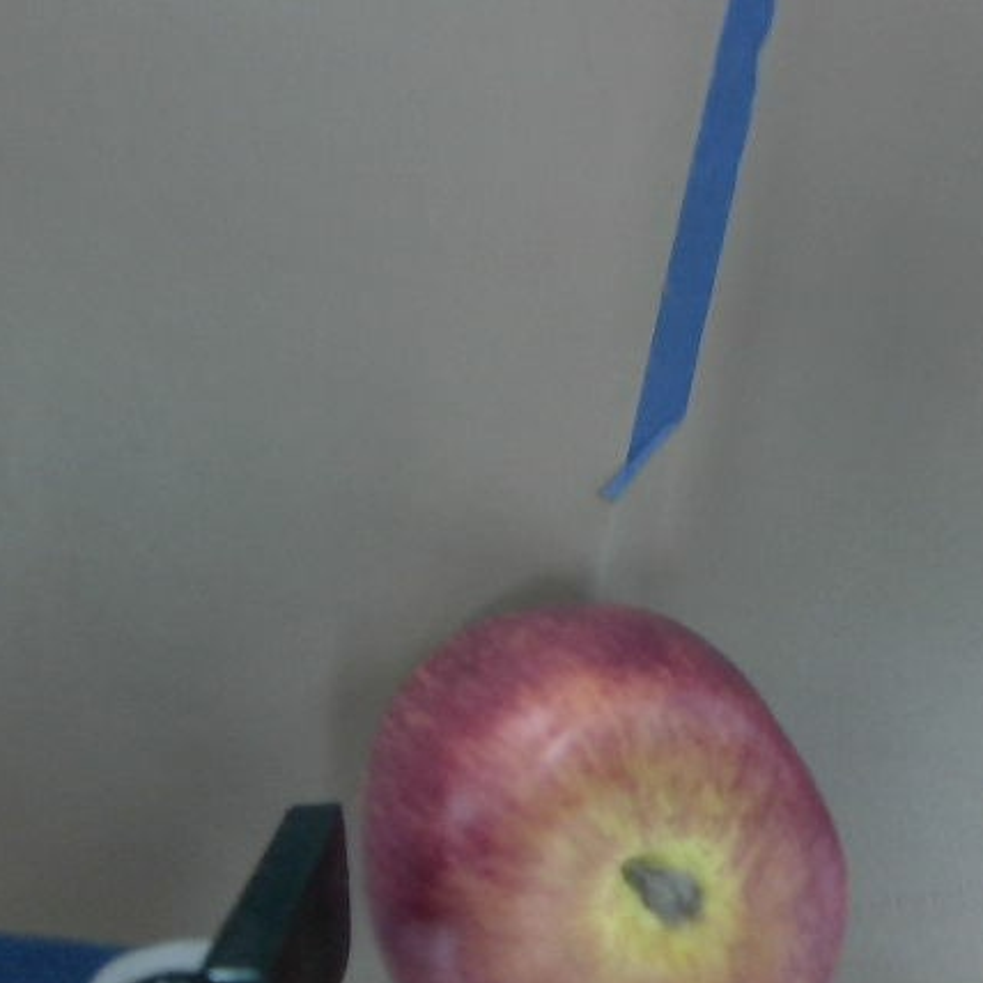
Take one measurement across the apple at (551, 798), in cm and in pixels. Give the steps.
Real size ≈ 6.7 cm
Opposite edges: (366, 798), (821, 798)
Size in the image = 821 − 366 = 455 px
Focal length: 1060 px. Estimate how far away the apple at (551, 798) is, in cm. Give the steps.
Depth = focal length × real size ÷ size in the image = 1060 × 6.7 ÷ 455 = 15.6 cm
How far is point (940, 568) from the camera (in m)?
0.22
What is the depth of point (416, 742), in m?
0.15
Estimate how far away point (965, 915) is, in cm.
22.7
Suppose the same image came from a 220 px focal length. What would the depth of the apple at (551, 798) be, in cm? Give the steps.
Depth = focal length × real size ÷ size in the image = 220 × 6.7 ÷ 455 = 3.2 cm
